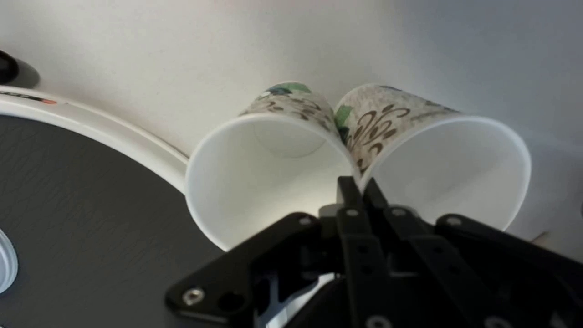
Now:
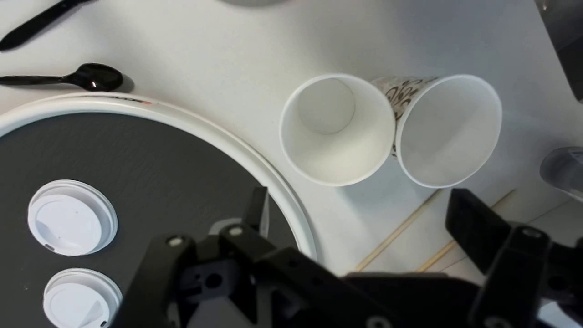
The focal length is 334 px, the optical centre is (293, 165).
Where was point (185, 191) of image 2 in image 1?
[107, 223]
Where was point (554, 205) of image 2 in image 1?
out of view
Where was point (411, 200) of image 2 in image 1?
hidden
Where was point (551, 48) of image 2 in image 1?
out of view
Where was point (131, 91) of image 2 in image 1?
[34, 86]
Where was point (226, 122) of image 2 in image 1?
[165, 132]
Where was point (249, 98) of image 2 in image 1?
[196, 100]
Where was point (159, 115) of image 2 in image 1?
[63, 120]
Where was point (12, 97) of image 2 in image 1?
out of view
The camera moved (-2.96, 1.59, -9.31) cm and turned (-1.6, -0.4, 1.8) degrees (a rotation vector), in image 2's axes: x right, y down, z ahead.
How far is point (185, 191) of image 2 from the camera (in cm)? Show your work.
Same point in image 1: (107, 223)
Lens distortion: small
Without the rotation = (107, 223) rotated by (1.6, 0.4, -1.8) degrees = (113, 219)
Parallax in x = 113 - 185 = -72 px
Pixels from centre = 113 - 293 = -180 px
Depth = (focal length · move right - pixels from centre · move ahead) / parallax = (334 · (-2.96) - (-180) · (-9.31)) / (-72) = (-988.64 - 1675.8) / (-72) = -2664.44 / (-72) = 37.0 cm
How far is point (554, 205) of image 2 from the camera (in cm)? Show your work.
Same point in image 1: out of view, so can't triangulate
Estimated depth ≈ 40.9 cm
